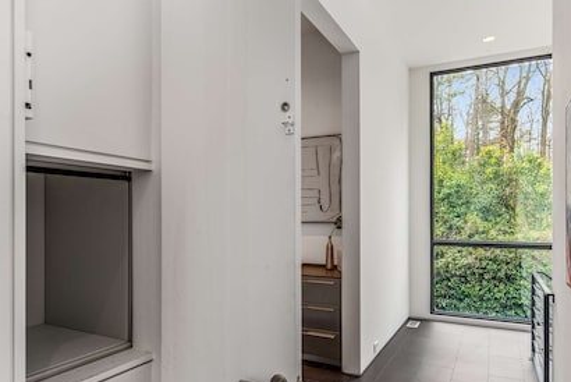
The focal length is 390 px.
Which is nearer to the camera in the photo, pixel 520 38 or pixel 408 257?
pixel 520 38

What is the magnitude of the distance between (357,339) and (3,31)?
3.32 m

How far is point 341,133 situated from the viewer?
399 cm

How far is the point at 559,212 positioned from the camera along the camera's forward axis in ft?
7.90

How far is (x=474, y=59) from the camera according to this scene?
17.2ft

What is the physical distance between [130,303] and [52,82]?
80 centimetres

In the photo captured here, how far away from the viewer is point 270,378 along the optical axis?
1.19m

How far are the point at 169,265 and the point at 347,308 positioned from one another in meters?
2.55

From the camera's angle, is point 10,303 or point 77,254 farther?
point 77,254

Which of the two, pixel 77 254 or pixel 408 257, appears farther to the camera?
pixel 408 257

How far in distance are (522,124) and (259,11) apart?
189 inches

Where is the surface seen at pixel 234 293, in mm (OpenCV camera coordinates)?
(-161, 329, 1227)

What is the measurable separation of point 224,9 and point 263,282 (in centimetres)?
87

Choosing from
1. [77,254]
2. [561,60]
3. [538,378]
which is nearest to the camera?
[77,254]

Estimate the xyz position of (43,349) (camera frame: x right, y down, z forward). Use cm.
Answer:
(-90, 59, 142)

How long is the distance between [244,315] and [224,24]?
93cm

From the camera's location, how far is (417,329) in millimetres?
4833

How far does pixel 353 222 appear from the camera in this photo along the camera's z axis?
11.7 ft

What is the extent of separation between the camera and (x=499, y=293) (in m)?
4.94

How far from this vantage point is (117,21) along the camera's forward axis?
4.44 feet

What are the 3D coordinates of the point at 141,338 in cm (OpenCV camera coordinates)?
(-54, 55, 142)

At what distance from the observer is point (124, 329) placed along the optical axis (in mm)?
1465

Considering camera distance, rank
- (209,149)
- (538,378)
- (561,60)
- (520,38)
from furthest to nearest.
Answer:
(520,38), (538,378), (561,60), (209,149)
